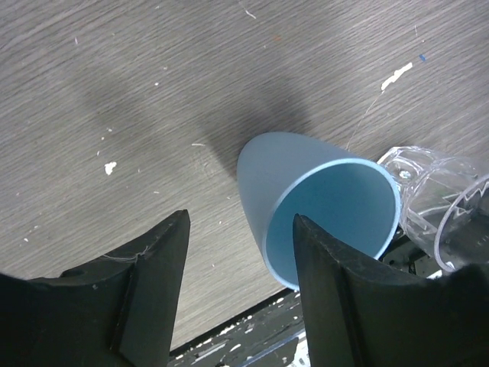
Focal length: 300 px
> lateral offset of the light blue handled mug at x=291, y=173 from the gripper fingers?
Close to 24mm right.
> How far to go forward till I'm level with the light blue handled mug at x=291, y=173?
About 12mm.
